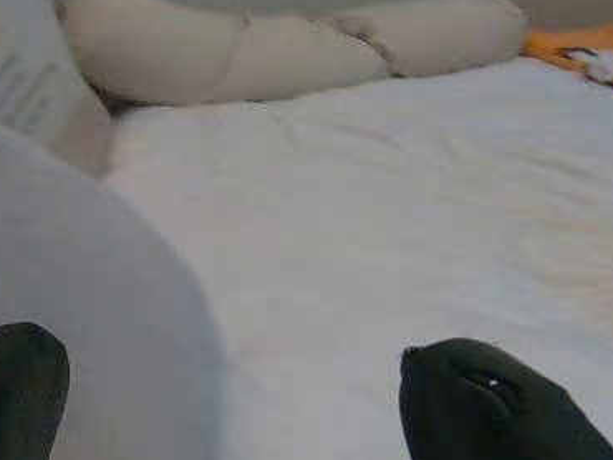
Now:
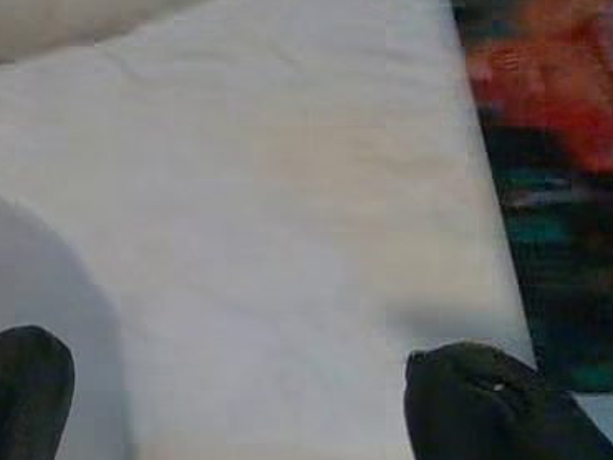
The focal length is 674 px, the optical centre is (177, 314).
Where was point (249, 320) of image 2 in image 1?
[357, 392]
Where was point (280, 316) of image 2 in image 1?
[390, 397]
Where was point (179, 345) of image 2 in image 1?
[282, 400]
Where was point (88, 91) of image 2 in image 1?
[245, 146]
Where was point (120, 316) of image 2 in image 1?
[230, 360]
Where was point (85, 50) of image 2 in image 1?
[250, 108]
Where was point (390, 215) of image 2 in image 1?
[527, 321]
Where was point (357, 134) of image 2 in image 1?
[507, 235]
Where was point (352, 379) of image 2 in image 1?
out of view
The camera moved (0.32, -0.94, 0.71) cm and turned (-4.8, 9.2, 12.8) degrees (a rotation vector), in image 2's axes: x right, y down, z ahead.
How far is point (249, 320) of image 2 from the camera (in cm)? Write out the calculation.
In image 1: (357, 392)
Lens distortion: small
Without the rotation = (357, 392) rotated by (4.8, -9.2, -12.8) degrees = (251, 306)
Disparity in y = 306 − 320 = -14 px
Pixels from centre = 306 − 314 = -8 px
Depth = (focal length × move down − pixels from centre × move ahead) ÷ disparity = (674 × (-0.94) − (-8) × 0.71) ÷ (-14) = (-633.56 − (-5.68)) ÷ (-14) = -627.88 ÷ (-14) = 44.8 cm
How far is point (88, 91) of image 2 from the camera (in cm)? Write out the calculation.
In image 1: (245, 146)
Lens distortion: small
Without the rotation = (245, 146) rotated by (4.8, -9.2, -12.8) degrees = (91, 86)
Disparity in y = 86 − 91 = -5 px, too small to triangulate
Estimated depth ≈ 83.0 cm
